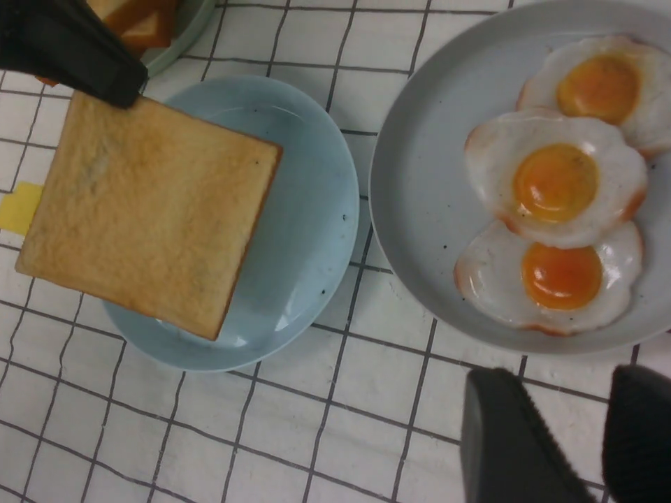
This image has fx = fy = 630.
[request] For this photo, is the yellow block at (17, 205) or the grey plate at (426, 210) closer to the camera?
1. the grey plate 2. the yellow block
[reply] 1
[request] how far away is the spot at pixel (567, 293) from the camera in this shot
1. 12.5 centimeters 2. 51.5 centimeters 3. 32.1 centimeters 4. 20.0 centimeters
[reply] 3
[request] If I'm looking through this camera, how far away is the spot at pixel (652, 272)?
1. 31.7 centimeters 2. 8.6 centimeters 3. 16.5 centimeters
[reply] 1
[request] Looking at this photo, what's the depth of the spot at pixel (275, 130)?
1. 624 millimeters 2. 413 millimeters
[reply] 2
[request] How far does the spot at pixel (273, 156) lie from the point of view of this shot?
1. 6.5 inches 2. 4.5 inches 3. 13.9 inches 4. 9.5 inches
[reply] 3
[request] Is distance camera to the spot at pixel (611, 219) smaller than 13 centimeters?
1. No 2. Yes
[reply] 1
